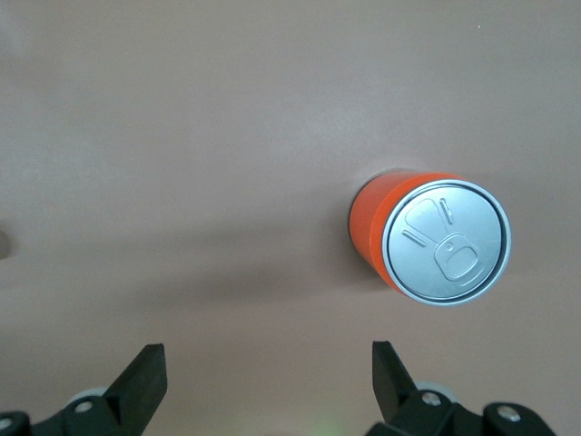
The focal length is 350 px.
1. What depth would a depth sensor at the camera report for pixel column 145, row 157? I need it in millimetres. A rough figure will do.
about 628 millimetres
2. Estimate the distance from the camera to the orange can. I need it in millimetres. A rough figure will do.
about 440 millimetres
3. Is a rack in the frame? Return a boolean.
false
